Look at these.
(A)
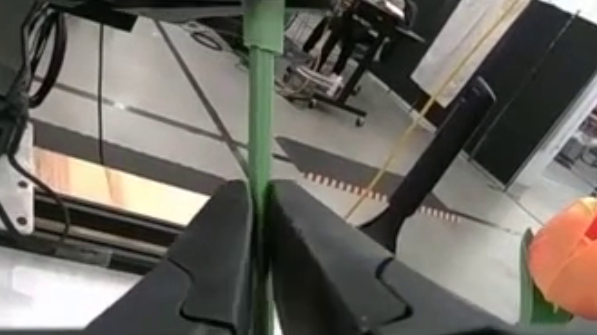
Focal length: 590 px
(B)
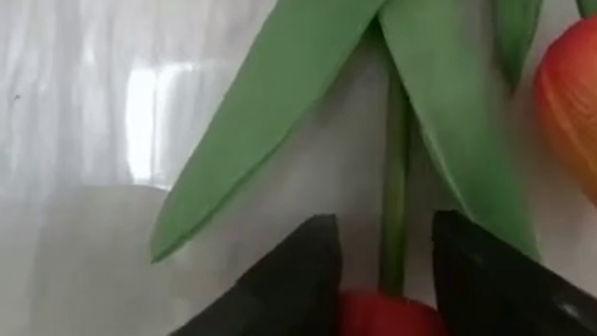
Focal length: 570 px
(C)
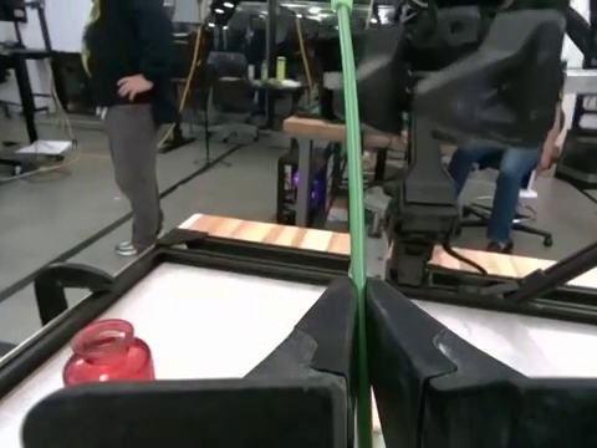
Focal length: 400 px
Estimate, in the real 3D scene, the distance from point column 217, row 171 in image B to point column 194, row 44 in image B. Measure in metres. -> 0.03
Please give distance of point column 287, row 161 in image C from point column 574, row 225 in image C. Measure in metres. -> 2.12
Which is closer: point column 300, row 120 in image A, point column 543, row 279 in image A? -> point column 543, row 279 in image A
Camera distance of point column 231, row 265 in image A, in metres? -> 0.07
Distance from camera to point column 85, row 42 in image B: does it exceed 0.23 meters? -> nope
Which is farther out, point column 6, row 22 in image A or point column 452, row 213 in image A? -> point column 452, row 213 in image A
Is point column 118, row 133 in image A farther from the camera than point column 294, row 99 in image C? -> nope
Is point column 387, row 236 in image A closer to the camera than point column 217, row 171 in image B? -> nope
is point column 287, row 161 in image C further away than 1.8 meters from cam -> yep
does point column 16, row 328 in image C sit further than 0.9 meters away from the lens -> yep
